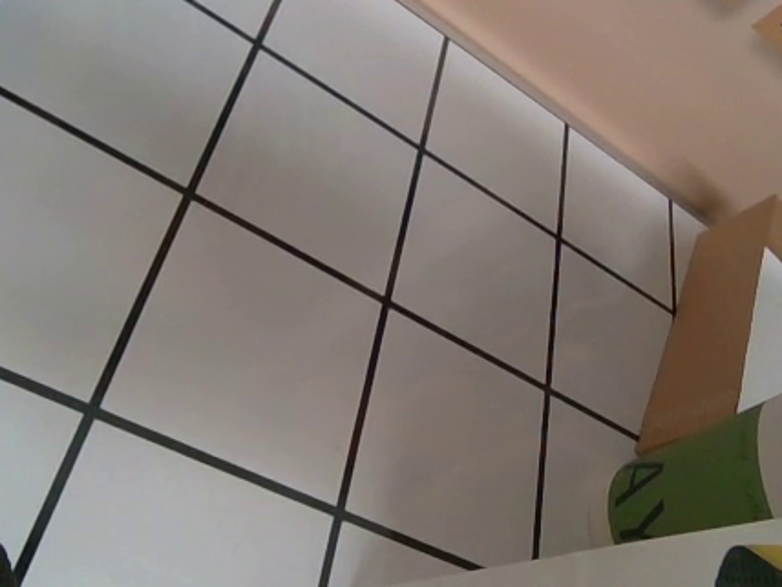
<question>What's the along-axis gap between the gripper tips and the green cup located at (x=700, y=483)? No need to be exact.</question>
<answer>16 cm</answer>
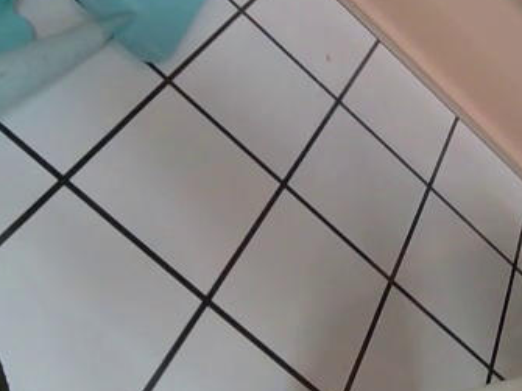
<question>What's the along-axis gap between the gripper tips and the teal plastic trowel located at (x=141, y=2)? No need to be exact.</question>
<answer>32 cm</answer>
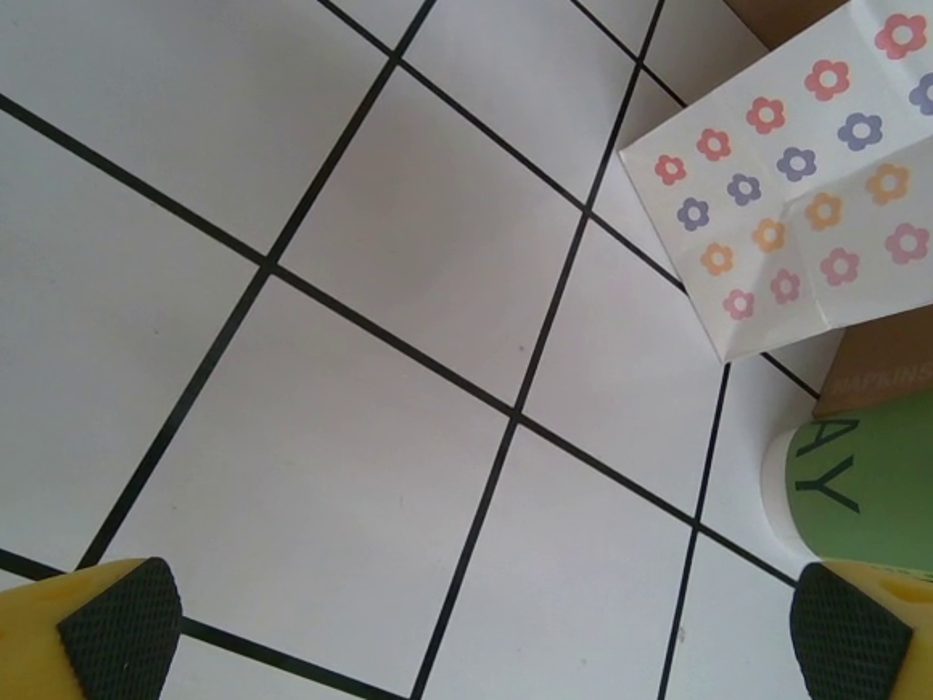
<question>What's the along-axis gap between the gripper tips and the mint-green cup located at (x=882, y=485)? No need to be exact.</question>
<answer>13 cm</answer>
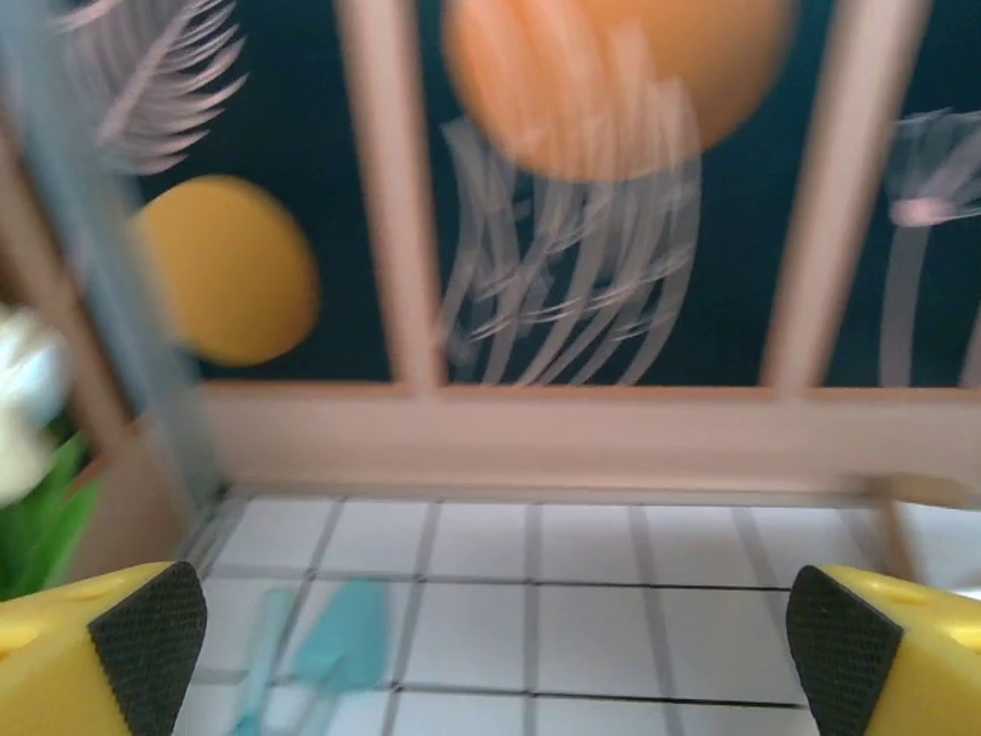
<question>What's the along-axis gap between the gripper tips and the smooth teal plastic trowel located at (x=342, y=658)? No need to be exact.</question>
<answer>25 cm</answer>
